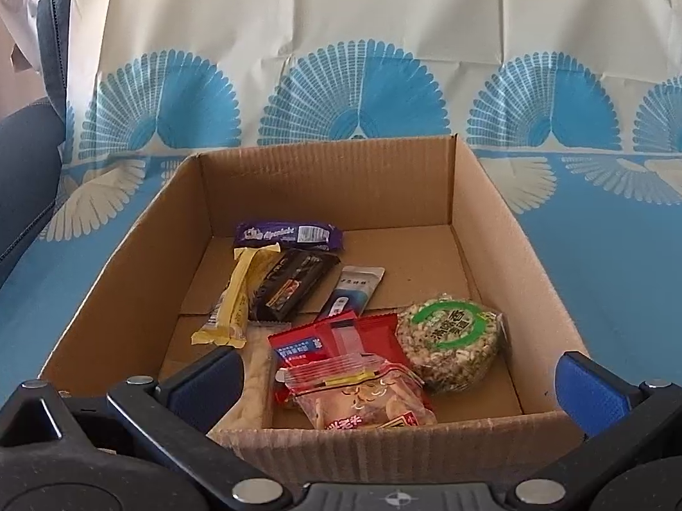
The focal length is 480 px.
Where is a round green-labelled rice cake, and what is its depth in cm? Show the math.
Position in the image: (449, 342)
Edges: (406, 358), (501, 326)
Size in the image = sqrt((501 - 406)^2 + (358 - 326)^2) = 100 px
Physical size: about 6.9 cm
Depth = focal length * physical size / size in the image = 480 * 6.9 / 100 = 33.1 cm
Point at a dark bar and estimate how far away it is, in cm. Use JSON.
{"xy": [292, 284], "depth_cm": 40.6}
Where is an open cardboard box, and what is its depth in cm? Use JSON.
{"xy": [506, 220], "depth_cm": 32.6}
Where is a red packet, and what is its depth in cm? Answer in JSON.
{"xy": [334, 342], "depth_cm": 30.5}
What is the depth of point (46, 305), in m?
0.440
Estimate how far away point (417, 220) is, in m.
0.517
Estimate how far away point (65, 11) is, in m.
0.605
